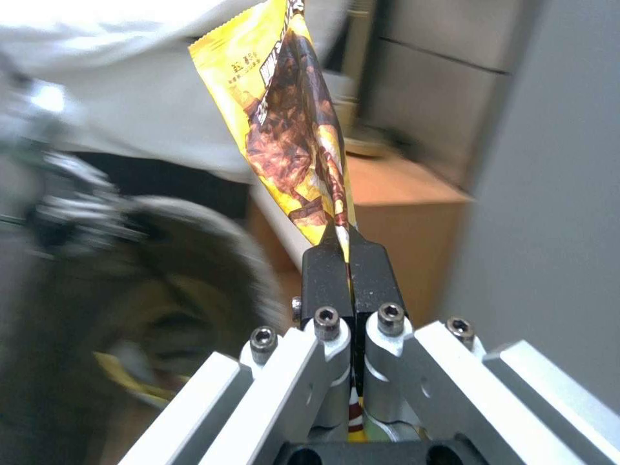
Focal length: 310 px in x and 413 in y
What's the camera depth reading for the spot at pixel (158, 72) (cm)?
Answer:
59.9
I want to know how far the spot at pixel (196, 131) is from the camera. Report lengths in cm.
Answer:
66.1
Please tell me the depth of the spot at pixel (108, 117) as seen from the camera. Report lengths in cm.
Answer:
59.2
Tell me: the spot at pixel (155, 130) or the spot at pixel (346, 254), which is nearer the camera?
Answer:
spot at pixel (346, 254)
